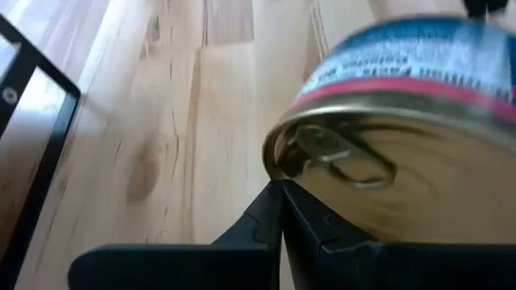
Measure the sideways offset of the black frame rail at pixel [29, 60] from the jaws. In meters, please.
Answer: 0.143 m left
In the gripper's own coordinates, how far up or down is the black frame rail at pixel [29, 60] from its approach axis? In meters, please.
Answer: 0.052 m up
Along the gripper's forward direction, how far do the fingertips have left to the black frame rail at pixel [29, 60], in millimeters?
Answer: 60 mm
